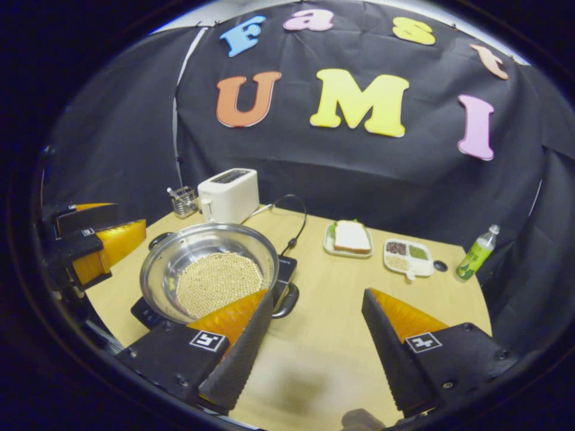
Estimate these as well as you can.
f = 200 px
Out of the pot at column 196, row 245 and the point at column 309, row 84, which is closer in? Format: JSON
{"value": "pot at column 196, row 245"}
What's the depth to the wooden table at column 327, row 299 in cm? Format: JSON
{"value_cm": 39.2}
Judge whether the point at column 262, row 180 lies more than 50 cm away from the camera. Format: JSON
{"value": true}
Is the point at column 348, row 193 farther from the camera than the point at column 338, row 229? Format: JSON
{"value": true}
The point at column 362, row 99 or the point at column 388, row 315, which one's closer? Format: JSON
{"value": "point at column 388, row 315"}
